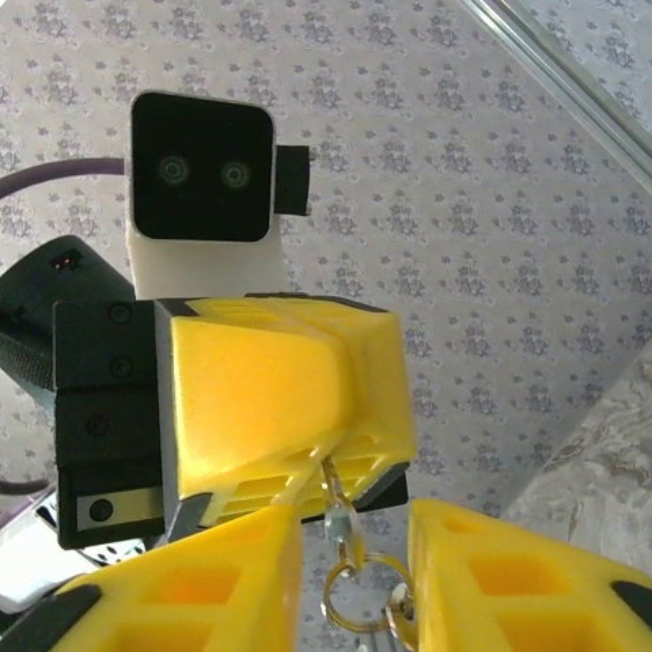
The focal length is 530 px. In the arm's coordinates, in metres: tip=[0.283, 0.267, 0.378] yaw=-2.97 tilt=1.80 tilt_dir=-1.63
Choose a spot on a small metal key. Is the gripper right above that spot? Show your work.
Small metal key: pixel (333, 478)
Going straight down, the gripper lands at: (355, 527)
Offset right in the image ≈ 0.002 m
Offset up in the image ≈ 0.009 m
Image right, in the arm's axes = (cos(yaw), sin(yaw)) = (cos(-2.97), sin(-2.97)) = (-0.985, -0.171)
Image up, in the arm's axes = (-sin(yaw), cos(yaw)) = (0.171, -0.985)
Move = offset right × image right + offset up × image up = 0.002 × (-0.985, -0.171) + 0.009 × (0.171, -0.985) = (0.000, -0.009) m
Goal = tip + move = (0.283, 0.267) + (0.000, -0.009) = (0.283, 0.258) m
Distance to move = √(0.000² + (-0.009)²) = 0.009 m
Lined up (within 0.02 m)? 0.009 < 0.02, so yes
